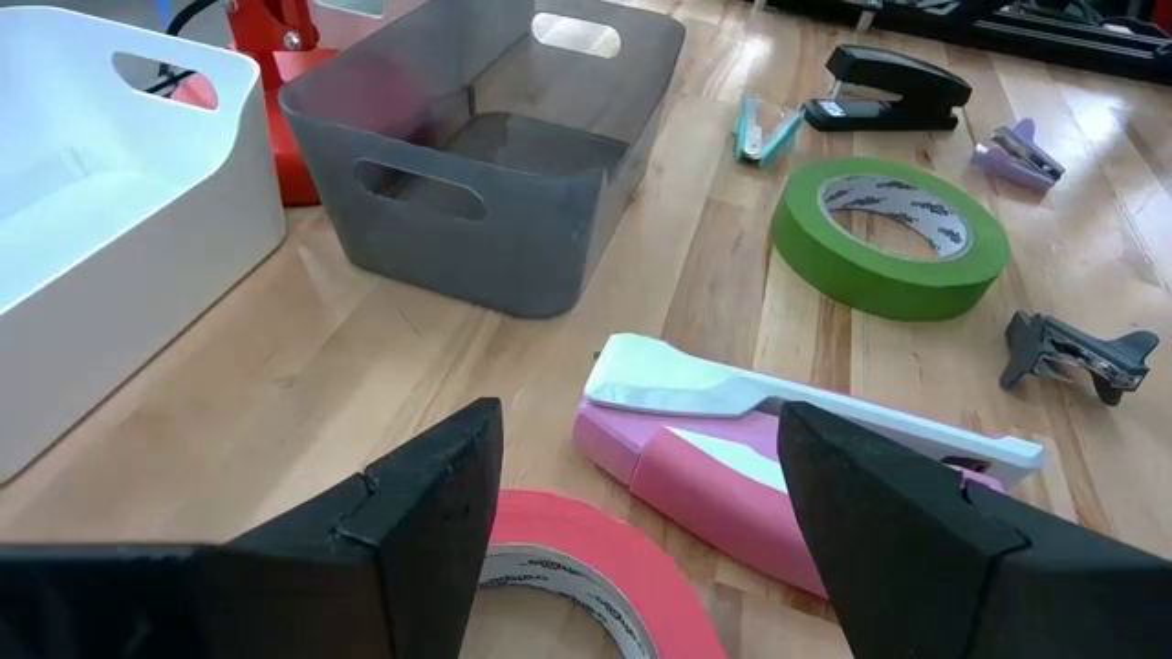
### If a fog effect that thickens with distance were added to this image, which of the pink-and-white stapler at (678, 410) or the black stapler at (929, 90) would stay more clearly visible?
the pink-and-white stapler

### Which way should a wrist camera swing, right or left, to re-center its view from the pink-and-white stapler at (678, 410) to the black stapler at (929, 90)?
right

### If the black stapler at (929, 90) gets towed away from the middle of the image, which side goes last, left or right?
left

